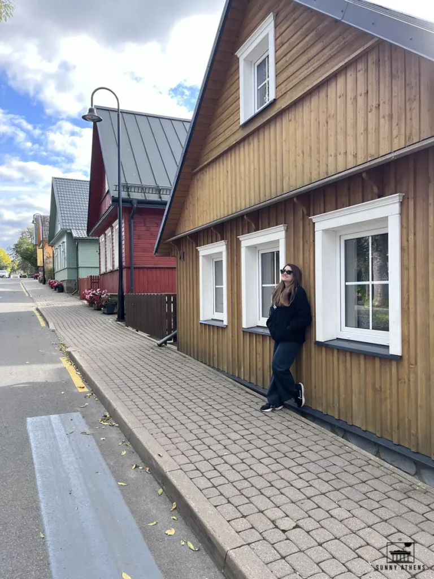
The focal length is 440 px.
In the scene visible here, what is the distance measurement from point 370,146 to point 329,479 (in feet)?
10.1

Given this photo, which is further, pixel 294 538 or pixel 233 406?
pixel 233 406

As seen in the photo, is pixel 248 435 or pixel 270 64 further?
pixel 270 64

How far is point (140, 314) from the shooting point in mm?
13023

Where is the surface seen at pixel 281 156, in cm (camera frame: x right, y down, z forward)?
(85, -175, 580)

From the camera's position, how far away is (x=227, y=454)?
4.30 meters

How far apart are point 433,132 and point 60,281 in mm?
33013

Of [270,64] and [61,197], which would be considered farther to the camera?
[61,197]

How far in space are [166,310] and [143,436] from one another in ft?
21.4

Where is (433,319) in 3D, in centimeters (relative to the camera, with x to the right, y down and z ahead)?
(180, 25, 367)

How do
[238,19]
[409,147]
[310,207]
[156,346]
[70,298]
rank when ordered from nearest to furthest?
[409,147] < [310,207] < [238,19] < [156,346] < [70,298]

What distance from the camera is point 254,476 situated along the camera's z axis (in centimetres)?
384

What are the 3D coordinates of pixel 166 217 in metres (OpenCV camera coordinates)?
(-1.07, -1.52, 9.31)

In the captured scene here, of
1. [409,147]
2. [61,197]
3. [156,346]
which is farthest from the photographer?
[61,197]

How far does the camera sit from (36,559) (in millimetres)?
2895

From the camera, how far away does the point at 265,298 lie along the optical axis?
22.1ft

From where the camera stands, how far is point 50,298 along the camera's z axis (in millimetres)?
26594

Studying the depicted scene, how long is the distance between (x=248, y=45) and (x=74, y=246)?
2605 centimetres

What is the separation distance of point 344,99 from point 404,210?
151 cm

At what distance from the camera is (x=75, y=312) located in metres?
18.2

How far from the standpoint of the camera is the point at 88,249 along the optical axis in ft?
96.9

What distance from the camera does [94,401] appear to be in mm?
6449

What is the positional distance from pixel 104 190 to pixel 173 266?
6.64m
